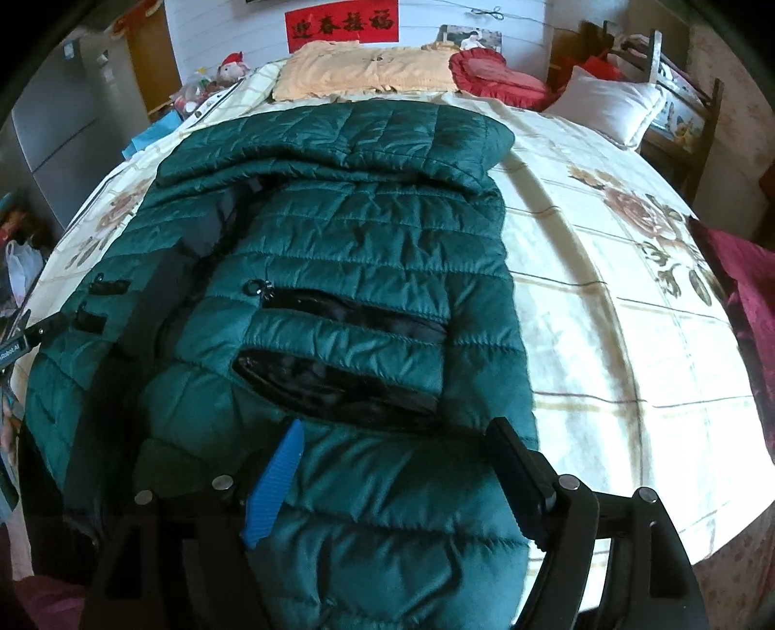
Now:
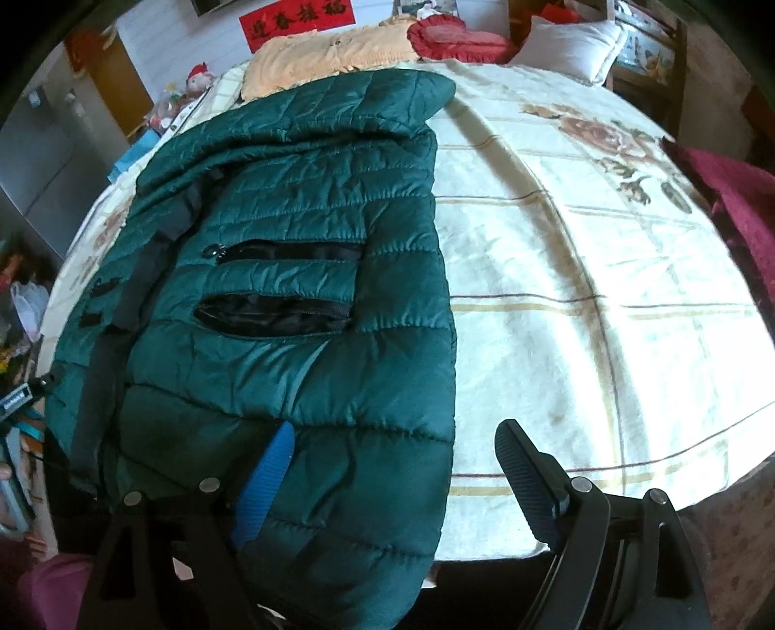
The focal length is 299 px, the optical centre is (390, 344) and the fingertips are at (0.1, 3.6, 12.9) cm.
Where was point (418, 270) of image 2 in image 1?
[512, 373]
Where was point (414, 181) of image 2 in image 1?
[497, 258]
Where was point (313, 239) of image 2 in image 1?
[389, 306]
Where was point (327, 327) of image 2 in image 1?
[413, 423]
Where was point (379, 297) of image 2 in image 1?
[475, 399]
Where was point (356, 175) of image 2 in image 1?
[431, 233]
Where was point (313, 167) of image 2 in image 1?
[375, 207]
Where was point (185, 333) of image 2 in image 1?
[224, 392]
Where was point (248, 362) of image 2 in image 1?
[320, 450]
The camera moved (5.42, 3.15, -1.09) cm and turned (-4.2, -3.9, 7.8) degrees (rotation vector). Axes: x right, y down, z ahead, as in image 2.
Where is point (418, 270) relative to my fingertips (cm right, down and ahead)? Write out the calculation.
Same point in image 1: (512, 373)
Lens distortion: small
Without the rotation = (512, 373) rotated by (4.2, 3.9, -7.8) degrees = (537, 333)
Parallax in x = 537 − 418 = 119 px
Pixels from centre = 537 − 390 = 147 px
Depth = (focal length × move right − pixels from centre × move ahead) ÷ parallax = (299 × 5.42 − 147 × (-1.09)) ÷ 119 = (1620.58 − (-160.23)) ÷ 119 = 1780.81 ÷ 119 = 15.0 cm
Right of the camera = (x − centre x) × depth ÷ focal length = (418 − 390) × 15.0 ÷ 299 = 1.4 cm
Down from the camera = (y − centre y) × depth ÷ focal length = (270 − 344) × 15.0 ÷ 299 = -3.7 cm
From the fingertips = (right, down, depth) − fingertips = (1.4, -3.7, 15.0) − (0.1, 3.6, 12.9) = (1.3, -7.3, 2.1) cm
Between the fingers? no
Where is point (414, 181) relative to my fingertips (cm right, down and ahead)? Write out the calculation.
Same point in image 1: (497, 258)
Lens distortion: large, but it has little effect on this depth
Without the rotation = (497, 258) rotated by (4.2, 3.9, -7.8) degrees = (509, 215)
Parallax in x = 509 − 414 = 95 px
Pixels from centre = 509 − 390 = 119 px
Depth = (focal length × move right − pixels from centre × move ahead) ÷ parallax = (299 × 5.42 − 119 × (-1.09)) ÷ 95 = (1620.58 − (-129.71)) ÷ 95 = 1750.29 ÷ 95 = 18.4 cm
Right of the camera ≈ 1.7 cm
Down from the camera ≈ -11.2 cm
From the fingertips = (right, down, depth) − fingertips = (1.7, -11.2, 18.4) − (0.1, 3.6, 12.9) = (1.6, -14.8, 5.5) cm
Between the fingers? no
